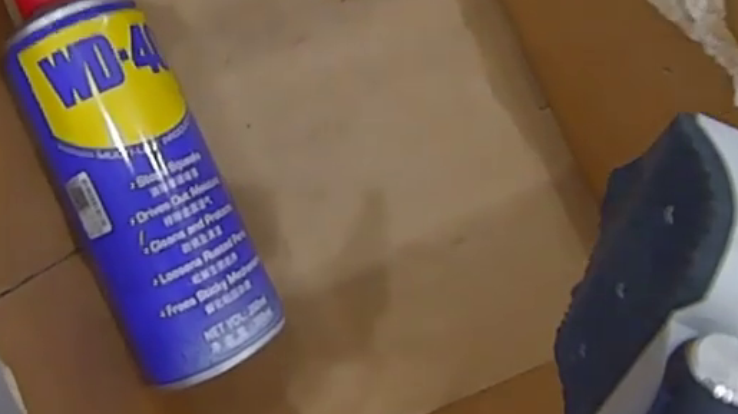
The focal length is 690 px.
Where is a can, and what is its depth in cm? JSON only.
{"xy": [197, 305], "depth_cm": 26.4}
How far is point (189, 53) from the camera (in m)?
0.330
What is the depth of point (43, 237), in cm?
25.5
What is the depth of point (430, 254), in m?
0.324
